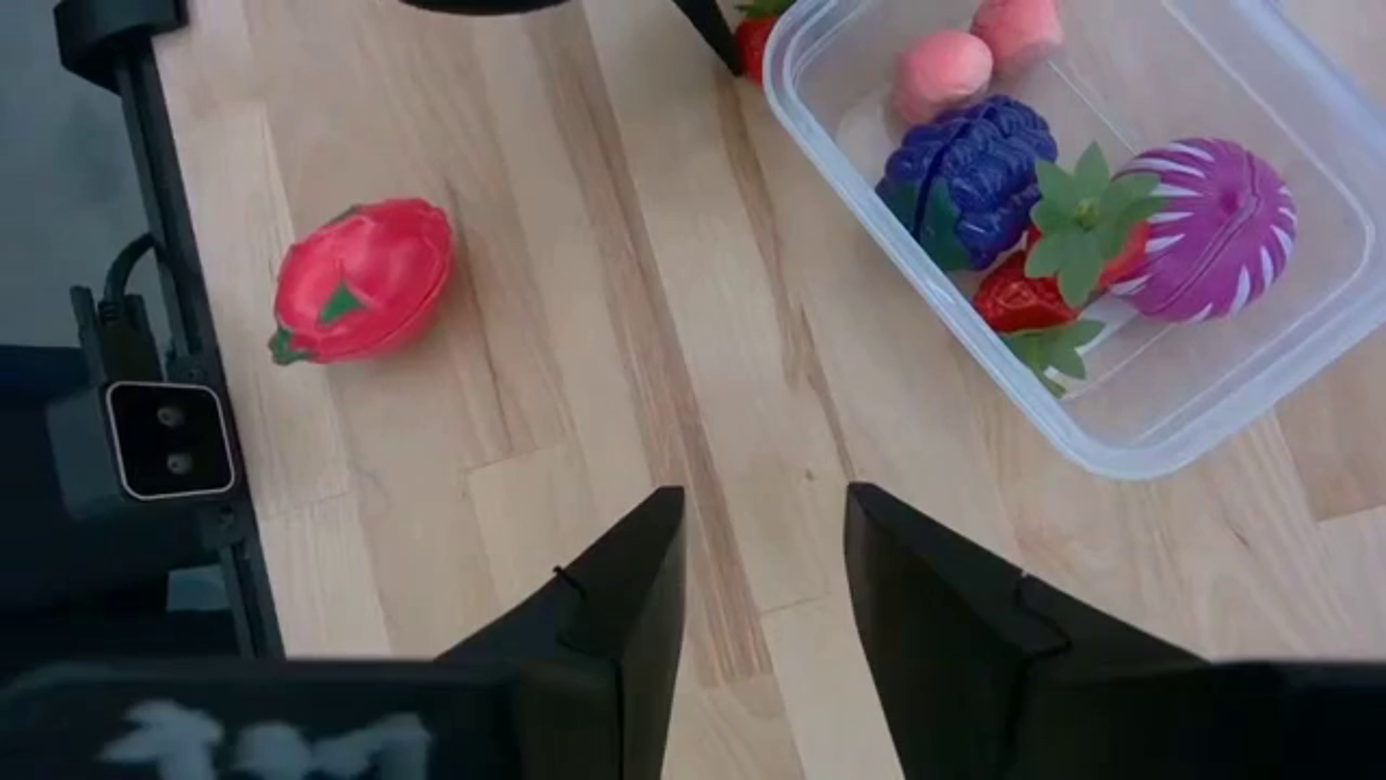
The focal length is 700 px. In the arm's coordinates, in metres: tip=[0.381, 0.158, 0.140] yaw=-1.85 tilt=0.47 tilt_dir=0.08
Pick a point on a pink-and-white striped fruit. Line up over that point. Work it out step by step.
Pink-and-white striped fruit: at (1224, 228)
Going straight down, the gripper lands at: (796, 475)
Gap right in the image ≈ 0.122 m
Gap up in the image ≈ 0.072 m
Image right, in the arm's axes = (cos(yaw), sin(yaw)) = (cos(-1.85), sin(-1.85)) = (-0.276, -0.961)
Image up, in the arm's axes = (-sin(yaw), cos(yaw)) = (0.961, -0.276)
Move = gap right × image right + gap up × image up = 0.122 × (-0.276, -0.961) + 0.072 × (0.961, -0.276) = (0.036, -0.137) m
New position = tip + move = (0.381, 0.158) + (0.036, -0.137) = (0.417, 0.021) m
Length of the move = √(0.036² + (-0.137)²) = 0.142 m
Already lined up (within 0.02 m)? 0.142 ≥ 0.02, so no
